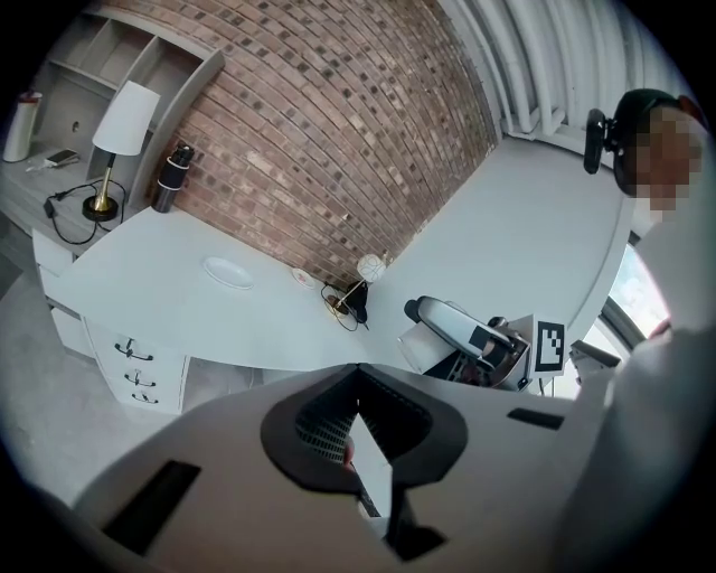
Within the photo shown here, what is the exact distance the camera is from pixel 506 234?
2.691 ft

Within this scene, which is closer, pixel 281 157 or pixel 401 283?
pixel 281 157

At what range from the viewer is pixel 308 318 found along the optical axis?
0.659m

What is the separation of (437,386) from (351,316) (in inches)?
35.65

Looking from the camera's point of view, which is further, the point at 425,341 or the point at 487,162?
the point at 487,162

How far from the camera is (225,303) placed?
403 millimetres

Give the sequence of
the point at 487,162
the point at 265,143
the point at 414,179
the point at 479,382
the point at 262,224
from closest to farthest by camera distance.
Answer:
the point at 479,382
the point at 265,143
the point at 262,224
the point at 414,179
the point at 487,162

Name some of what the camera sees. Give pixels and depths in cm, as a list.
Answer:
- dish (227, 273): 48.9 cm

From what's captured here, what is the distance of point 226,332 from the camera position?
34.6cm

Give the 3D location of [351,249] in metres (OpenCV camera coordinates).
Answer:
(-0.029, -0.208, 1.020)

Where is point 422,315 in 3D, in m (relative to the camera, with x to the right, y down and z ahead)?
(0.062, 0.031, 0.153)

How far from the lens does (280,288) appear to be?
0.677 m

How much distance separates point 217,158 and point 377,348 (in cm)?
116.3

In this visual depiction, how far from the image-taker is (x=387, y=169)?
0.796 metres

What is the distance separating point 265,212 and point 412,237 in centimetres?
96.3

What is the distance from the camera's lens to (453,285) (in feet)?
3.095

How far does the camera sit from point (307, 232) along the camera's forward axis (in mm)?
832

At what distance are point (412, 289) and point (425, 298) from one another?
3.235ft
